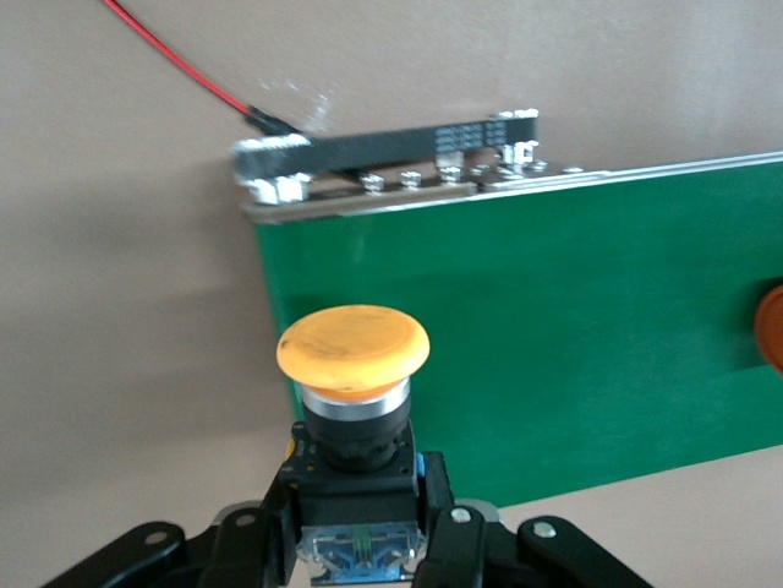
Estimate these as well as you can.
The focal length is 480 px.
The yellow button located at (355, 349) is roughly 3.7 cm across.
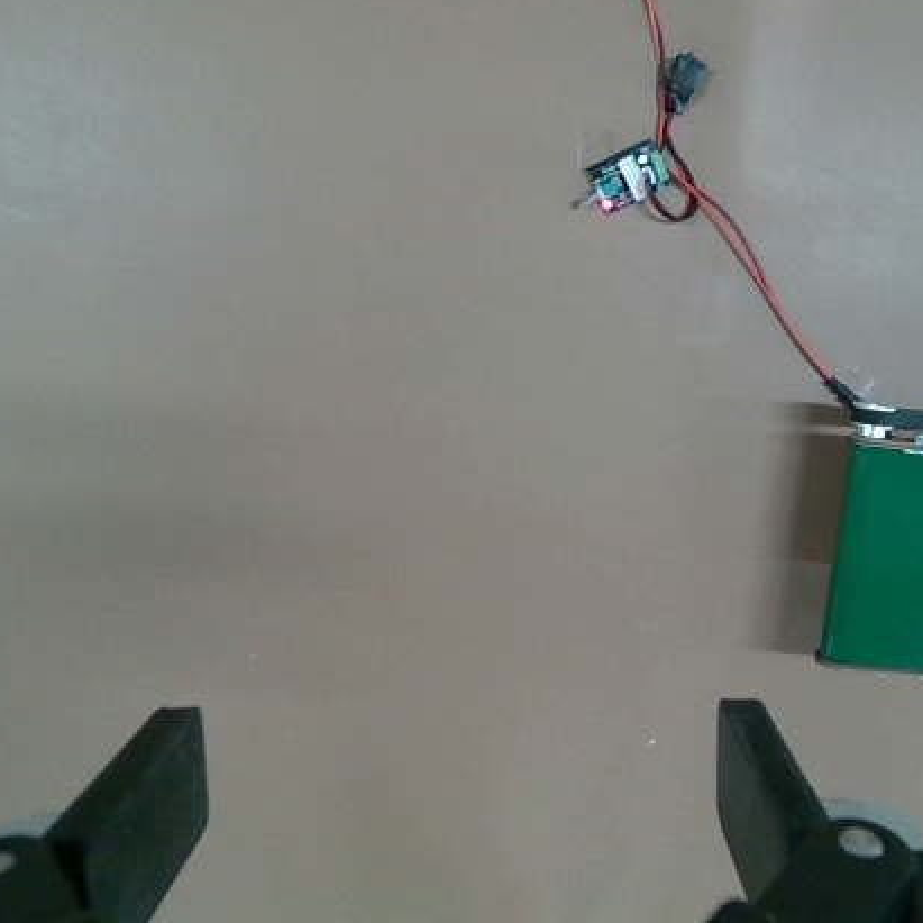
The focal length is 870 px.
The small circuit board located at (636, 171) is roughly 3.6 cm across.
